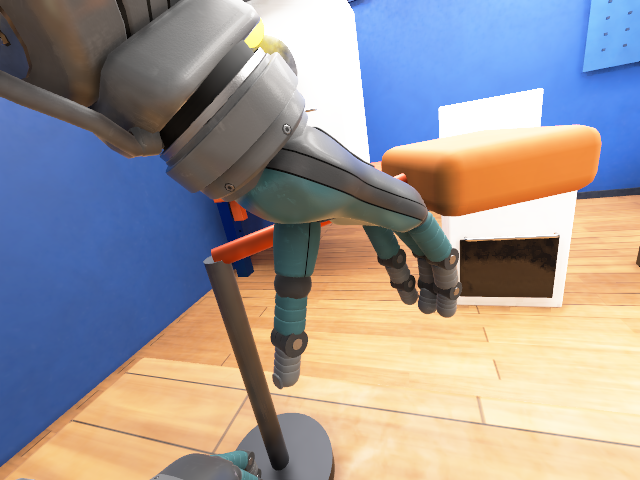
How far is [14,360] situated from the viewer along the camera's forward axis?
1448 millimetres

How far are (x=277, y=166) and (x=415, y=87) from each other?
4.005m

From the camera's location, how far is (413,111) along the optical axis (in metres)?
3.592

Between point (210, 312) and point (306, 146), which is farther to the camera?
point (210, 312)

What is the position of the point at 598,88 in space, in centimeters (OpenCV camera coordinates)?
(288.8, -157.1, 302.2)

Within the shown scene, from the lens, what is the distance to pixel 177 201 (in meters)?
2.466

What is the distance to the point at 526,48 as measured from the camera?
3069 mm

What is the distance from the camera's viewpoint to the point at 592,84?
9.922 feet

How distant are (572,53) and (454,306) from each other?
4.207 metres

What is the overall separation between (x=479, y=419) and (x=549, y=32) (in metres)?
4.106

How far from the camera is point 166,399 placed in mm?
482

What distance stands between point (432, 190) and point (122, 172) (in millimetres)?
2359

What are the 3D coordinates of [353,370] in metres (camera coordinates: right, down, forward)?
(0.181, 0.705, 1.574)

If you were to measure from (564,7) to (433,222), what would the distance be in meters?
4.243

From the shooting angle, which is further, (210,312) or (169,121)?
(210,312)

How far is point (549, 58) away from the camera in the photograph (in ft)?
9.993

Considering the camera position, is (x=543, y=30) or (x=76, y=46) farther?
(x=543, y=30)

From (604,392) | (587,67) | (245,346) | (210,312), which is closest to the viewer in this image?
(245,346)

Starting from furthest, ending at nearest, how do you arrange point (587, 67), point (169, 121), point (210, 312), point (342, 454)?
1. point (587, 67)
2. point (210, 312)
3. point (342, 454)
4. point (169, 121)

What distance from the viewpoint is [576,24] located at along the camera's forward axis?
2.894 metres

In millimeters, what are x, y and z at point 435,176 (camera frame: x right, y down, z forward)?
(82, -45, 207)

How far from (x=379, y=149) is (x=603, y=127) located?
2.371 metres

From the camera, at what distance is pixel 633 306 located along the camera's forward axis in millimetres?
1669
